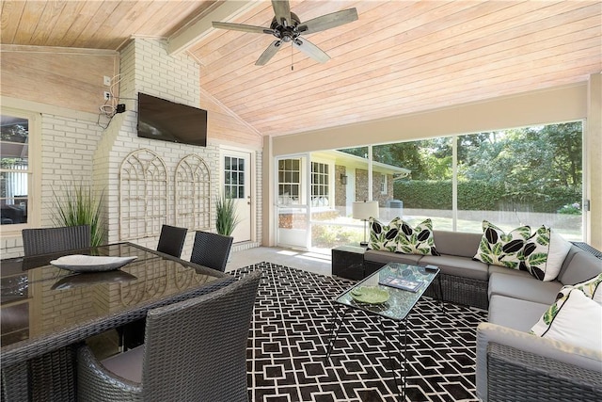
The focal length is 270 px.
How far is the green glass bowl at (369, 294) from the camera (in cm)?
217.8
